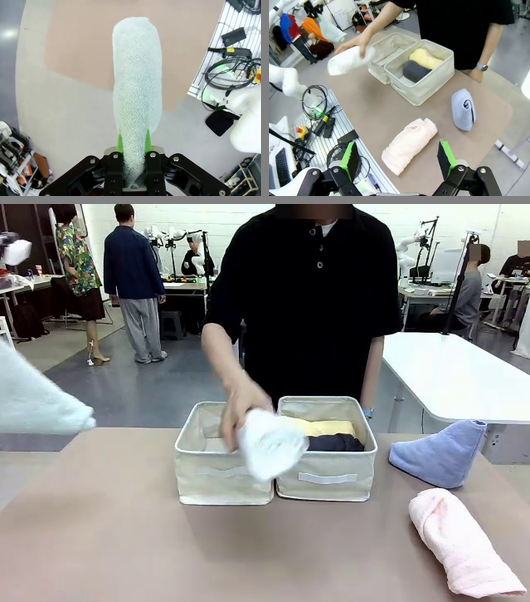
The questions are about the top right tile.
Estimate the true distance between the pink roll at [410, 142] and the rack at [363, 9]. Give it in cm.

approximately 353.0cm

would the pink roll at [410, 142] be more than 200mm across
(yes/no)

no

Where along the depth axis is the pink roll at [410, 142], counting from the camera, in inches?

approximately 19.9in

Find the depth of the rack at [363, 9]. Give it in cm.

approximately 299.3cm

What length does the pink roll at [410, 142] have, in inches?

approximately 9.3in

